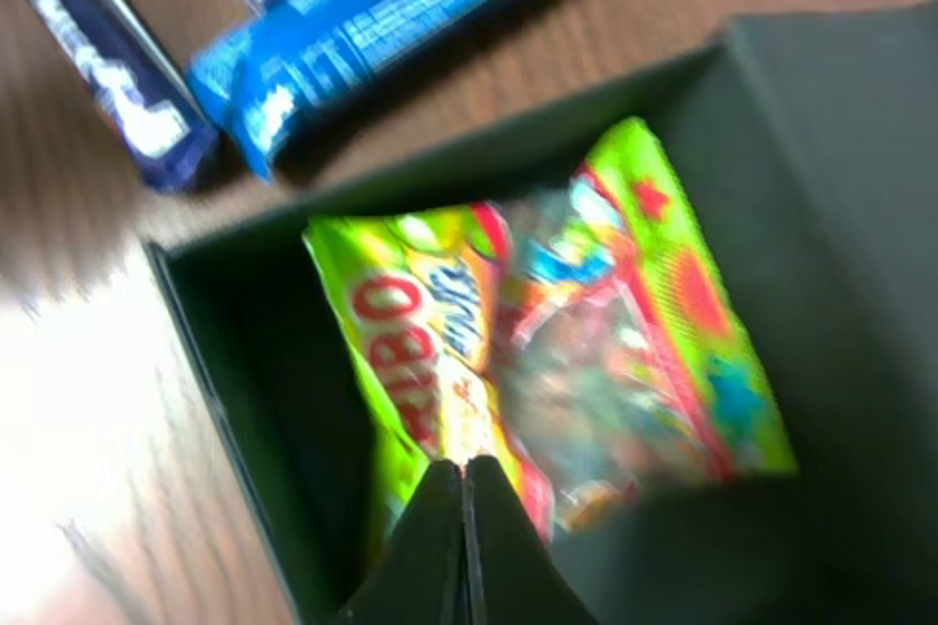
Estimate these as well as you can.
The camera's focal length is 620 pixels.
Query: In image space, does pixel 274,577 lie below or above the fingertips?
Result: below
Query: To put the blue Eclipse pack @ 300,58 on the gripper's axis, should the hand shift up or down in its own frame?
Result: up
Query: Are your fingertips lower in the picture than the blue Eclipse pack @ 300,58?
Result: yes
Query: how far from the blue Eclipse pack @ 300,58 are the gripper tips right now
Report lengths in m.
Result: 0.171 m
